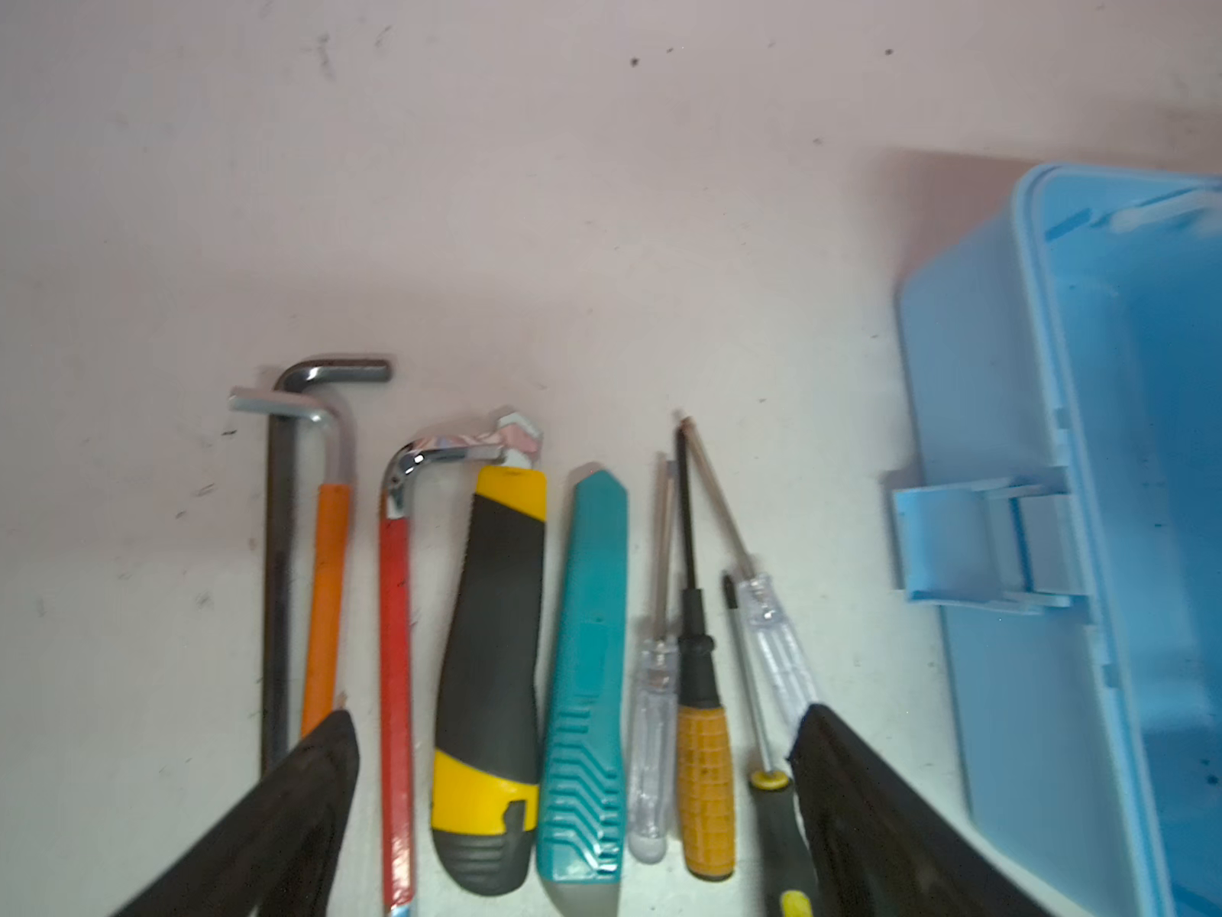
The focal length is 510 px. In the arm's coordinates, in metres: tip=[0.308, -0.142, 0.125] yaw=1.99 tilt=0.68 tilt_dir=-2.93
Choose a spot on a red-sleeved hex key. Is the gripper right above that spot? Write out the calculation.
Red-sleeved hex key: at (394, 636)
Where the gripper would land: (525, 651)
Gap right in the picture ≈ -0.049 m
Gap up in the picture ≈ 0.005 m
Picture right, in the arm's axes = (cos(yaw), sin(yaw)) = (cos(1.99), sin(1.99)) = (-0.407, 0.913)
Picture up, in the arm's axes = (-sin(yaw), cos(yaw)) = (-0.913, -0.407)
Move = gap right × picture right + gap up × picture up = -0.049 × (-0.407, 0.913) + 0.005 × (-0.913, -0.407) = (0.015, -0.047) m
New position = tip + move = (0.308, -0.142) + (0.015, -0.047) = (0.323, -0.189) m
Distance to move = √(0.015² + (-0.047)²) = 0.049 m
Lined up (within 0.02 m)? 0.049 ≥ 0.02, so no
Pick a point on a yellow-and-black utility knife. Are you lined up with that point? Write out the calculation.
Yellow-and-black utility knife: at (489, 636)
Where the gripper would land: (525, 651)
Gap right in the picture ≈ -0.013 m
Gap up in the picture ≈ 0.005 m
Picture right, in the arm's axes = (cos(yaw), sin(yaw)) = (cos(1.99), sin(1.99)) = (-0.407, 0.913)
Picture up, in the arm's axes = (-sin(yaw), cos(yaw)) = (-0.913, -0.407)
Move = gap right × picture right + gap up × picture up = -0.013 × (-0.407, 0.913) + 0.005 × (-0.913, -0.407) = (0.001, -0.014) m
New position = tip + move = (0.308, -0.142) + (0.001, -0.014) = (0.309, -0.156) m
Distance to move = √(0.001² + (-0.014)²) = 0.014 m
Lined up (within 0.02 m)? 0.014 < 0.02, so yes
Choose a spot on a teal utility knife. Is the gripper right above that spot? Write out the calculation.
Teal utility knife: at (589, 636)
Where the gripper would land: (525, 651)
Gap right in the picture ≈ 0.026 m
Gap up in the picture ≈ 0.004 m
Picture right, in the arm's axes = (cos(yaw), sin(yaw)) = (cos(1.99), sin(1.99)) = (-0.407, 0.913)
Picture up, in the arm's axes = (-sin(yaw), cos(yaw)) = (-0.913, -0.407)
Move = gap right × picture right + gap up × picture up = 0.026 × (-0.407, 0.913) + 0.004 × (-0.913, -0.407) = (-0.014, 0.022) m
New position = tip + move = (0.308, -0.142) + (-0.014, 0.022) = (0.294, -0.120) m
Distance to move = √((-0.014)² + 0.022²) = 0.026 m
Lined up (within 0.02 m)? 0.026 ≥ 0.02, so no
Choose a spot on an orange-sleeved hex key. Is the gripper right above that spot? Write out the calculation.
Orange-sleeved hex key: at (325, 594)
Where the gripper would land: (525, 651)
Gap right in the picture ≈ -0.074 m
Gap up in the picture ≈ 0.020 m
Picture right, in the arm's axes = (cos(yaw), sin(yaw)) = (cos(1.99), sin(1.99)) = (-0.407, 0.913)
Picture up, in the arm's axes = (-sin(yaw), cos(yaw)) = (-0.913, -0.407)
Move = gap right × picture right + gap up × picture up = -0.074 × (-0.407, 0.913) + 0.020 × (-0.913, -0.407) = (0.012, -0.076) m
New position = tip + move = (0.308, -0.142) + (0.012, -0.076) = (0.320, -0.218) m
Distance to move = √(0.012² + (-0.076)²) = 0.077 m
Lined up (within 0.02 m)? 0.077 ≥ 0.02, so no
